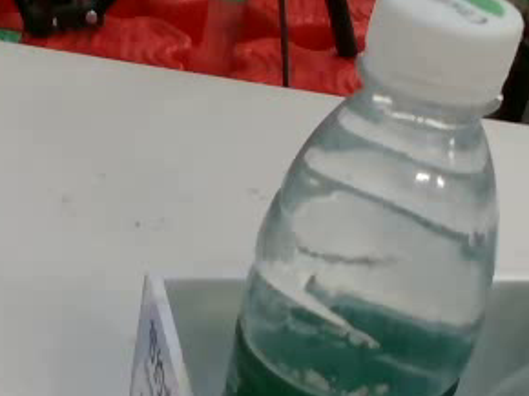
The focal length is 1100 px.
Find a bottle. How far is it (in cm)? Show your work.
Position in the image: (369, 280)
Edge pixels: (255, 255), (478, 326)
Apparent size = √((478 - 255)² + (326 - 255)²) = 234 px
Physical size ≈ 5.7 cm
Distance from the camera = focal length × physical size / apparent size = 1100 × 5.7 / 234 = 26.8 cm
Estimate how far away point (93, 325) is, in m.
0.442
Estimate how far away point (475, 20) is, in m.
0.230
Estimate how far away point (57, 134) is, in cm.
56.8
